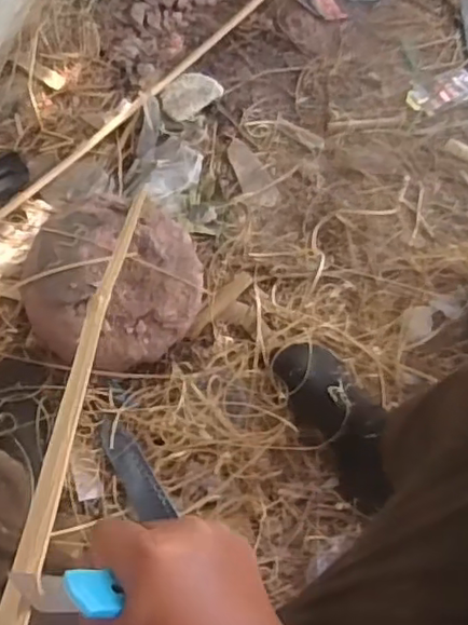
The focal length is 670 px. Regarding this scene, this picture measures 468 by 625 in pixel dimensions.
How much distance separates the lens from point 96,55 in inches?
40.91

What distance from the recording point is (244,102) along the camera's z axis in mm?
1036

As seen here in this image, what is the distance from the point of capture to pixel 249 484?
0.792m

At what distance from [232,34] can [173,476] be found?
707 mm

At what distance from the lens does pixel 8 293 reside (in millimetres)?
886

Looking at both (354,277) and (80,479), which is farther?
(354,277)

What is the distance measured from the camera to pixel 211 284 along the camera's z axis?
2.953ft

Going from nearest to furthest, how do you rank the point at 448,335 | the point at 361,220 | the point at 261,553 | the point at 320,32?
1. the point at 261,553
2. the point at 448,335
3. the point at 361,220
4. the point at 320,32

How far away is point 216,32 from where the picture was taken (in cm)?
108.3

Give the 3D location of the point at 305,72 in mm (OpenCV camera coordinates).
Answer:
(112, -374, 1063)

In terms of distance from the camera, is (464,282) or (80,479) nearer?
(80,479)

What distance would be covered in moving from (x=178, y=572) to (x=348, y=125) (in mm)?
846

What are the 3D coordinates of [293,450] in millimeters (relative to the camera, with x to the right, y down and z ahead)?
(73, 169, 815)

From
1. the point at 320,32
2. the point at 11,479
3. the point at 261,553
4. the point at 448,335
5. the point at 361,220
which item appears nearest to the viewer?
the point at 11,479

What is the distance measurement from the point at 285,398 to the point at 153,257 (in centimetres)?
23.1

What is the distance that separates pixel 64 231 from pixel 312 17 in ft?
1.935

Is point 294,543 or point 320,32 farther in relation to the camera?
point 320,32

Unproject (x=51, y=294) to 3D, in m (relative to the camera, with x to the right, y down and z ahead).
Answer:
(-0.210, -0.021, 0.767)

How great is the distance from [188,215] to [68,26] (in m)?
0.377

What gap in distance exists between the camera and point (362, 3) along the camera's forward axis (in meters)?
1.116

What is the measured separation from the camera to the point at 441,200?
3.171ft

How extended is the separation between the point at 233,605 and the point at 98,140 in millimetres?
805

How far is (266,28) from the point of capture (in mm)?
1095
